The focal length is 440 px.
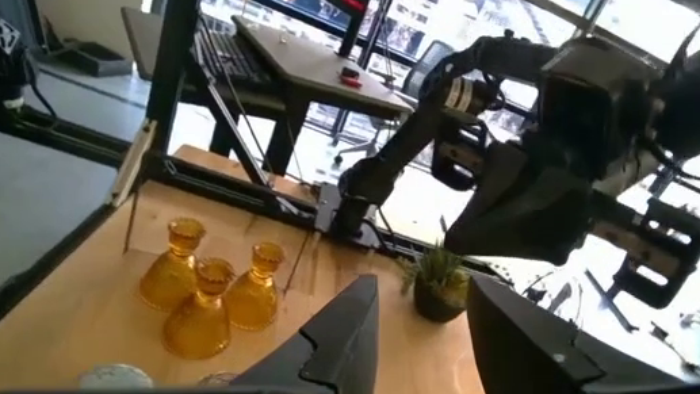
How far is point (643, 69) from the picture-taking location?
0.234 m

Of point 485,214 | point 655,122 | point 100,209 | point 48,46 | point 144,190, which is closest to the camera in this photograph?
point 485,214

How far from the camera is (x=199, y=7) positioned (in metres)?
0.688

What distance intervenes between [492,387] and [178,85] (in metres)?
0.745

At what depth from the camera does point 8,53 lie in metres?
0.719

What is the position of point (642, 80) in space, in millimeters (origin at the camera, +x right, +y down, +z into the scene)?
(165, -66, 234)

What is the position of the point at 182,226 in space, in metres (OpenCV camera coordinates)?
(-0.180, 0.033, 0.489)

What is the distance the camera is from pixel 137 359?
0.430 meters

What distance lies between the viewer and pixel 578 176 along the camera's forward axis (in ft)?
0.817

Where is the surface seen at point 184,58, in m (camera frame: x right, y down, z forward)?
(-0.254, -0.214, 0.712)

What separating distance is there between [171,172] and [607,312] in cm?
324.5

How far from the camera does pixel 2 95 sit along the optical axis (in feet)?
2.489

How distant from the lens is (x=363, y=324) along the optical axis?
76 mm

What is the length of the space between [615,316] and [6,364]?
11.547ft

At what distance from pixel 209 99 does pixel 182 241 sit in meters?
0.335

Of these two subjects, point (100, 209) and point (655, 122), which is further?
point (100, 209)

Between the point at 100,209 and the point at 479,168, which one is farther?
the point at 100,209

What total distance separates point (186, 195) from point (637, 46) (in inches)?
170.73

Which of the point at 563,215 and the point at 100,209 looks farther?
the point at 100,209

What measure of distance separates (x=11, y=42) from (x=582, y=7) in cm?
411.1

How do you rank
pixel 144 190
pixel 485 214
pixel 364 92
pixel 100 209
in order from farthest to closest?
pixel 364 92, pixel 144 190, pixel 100 209, pixel 485 214

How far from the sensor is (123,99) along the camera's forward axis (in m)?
3.300

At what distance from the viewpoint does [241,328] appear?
0.512 m
